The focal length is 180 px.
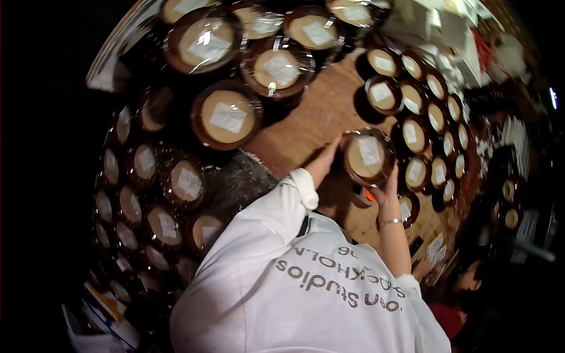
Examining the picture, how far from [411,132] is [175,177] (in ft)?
2.563

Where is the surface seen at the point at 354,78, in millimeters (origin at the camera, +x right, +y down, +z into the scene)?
(227, -357, 550)

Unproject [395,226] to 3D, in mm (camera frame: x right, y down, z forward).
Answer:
(246, 113, 367)

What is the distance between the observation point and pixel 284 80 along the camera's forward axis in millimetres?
349

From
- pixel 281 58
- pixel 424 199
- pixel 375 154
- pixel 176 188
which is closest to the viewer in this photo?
pixel 281 58

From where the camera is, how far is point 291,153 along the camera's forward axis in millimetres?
585

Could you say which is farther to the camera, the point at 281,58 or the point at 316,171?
the point at 316,171

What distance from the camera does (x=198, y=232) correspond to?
0.398 m

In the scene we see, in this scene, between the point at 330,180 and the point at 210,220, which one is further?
the point at 330,180

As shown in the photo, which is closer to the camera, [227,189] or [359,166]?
[359,166]

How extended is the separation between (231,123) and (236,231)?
239mm

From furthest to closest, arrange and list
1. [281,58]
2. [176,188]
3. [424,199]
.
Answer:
[424,199], [176,188], [281,58]

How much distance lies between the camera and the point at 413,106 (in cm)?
51.8

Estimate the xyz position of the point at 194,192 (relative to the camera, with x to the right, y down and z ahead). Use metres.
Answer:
(-0.238, 0.036, 0.396)

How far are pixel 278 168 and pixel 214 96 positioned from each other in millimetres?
318

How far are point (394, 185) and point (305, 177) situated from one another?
229 millimetres

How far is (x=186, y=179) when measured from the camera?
0.392m

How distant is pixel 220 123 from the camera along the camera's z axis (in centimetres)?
36.4

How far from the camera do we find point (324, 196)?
600mm

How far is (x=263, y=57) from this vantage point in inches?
12.74

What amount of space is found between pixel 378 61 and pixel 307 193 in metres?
0.553

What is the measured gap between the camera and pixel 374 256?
0.956 ft

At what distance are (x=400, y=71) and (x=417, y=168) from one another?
37.6cm
